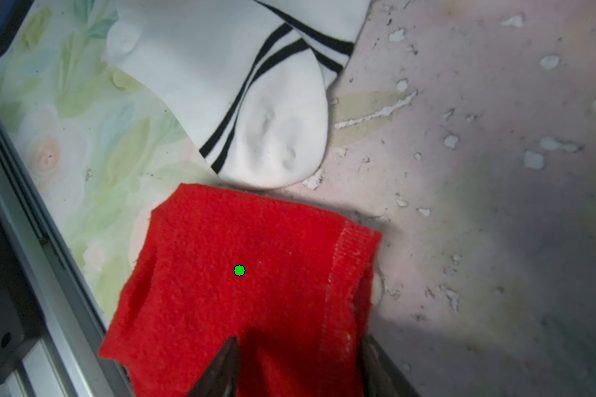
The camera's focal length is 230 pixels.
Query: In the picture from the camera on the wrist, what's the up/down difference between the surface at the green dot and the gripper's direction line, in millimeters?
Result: 20 mm up.
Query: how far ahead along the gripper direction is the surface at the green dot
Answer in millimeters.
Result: 19 mm.
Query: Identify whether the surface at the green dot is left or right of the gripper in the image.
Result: Left.
